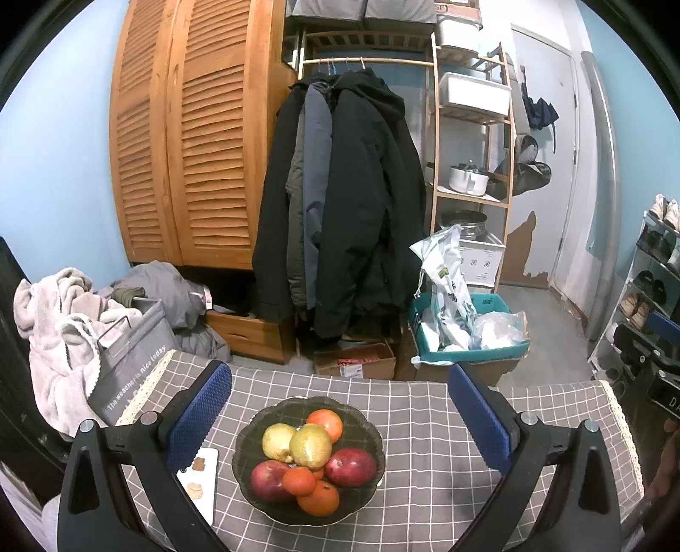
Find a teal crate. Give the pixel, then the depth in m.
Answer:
[467, 339], 0.682 m

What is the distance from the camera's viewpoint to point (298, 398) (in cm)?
44.6

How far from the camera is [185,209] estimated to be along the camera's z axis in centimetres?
75.7

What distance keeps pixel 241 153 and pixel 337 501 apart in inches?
32.85

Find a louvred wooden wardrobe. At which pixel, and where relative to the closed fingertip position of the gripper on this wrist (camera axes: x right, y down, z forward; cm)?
[187,140], offset (-48.5, -50.5, 51.0)

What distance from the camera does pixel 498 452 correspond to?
5.8 cm

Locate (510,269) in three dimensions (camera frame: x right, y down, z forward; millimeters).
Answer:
(1275, -127, 1633)

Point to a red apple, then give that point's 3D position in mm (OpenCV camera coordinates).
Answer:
(352, 466), at (20, 260, 311)

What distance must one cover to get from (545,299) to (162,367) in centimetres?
219.4

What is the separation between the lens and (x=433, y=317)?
0.711 metres

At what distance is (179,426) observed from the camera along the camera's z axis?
6.4 centimetres

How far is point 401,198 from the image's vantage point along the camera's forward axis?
0.659m

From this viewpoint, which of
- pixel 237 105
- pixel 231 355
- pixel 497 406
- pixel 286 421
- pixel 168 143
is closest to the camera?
pixel 497 406

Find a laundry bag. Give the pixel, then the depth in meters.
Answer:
(128,365), 0.422 meters

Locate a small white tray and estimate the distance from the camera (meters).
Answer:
[202, 484], 0.293 meters

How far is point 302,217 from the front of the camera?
63.8cm

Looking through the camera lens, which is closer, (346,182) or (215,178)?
(346,182)

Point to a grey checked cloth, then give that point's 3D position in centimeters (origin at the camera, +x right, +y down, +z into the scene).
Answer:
(425, 425), at (15.8, 25.1, 40.6)

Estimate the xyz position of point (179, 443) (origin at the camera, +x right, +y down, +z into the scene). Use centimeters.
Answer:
(-5.2, 5.1, 6.2)

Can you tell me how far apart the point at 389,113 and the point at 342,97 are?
0.499ft

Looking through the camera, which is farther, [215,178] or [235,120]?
[215,178]

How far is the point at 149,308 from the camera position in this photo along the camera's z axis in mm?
557

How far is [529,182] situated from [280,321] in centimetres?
108.3
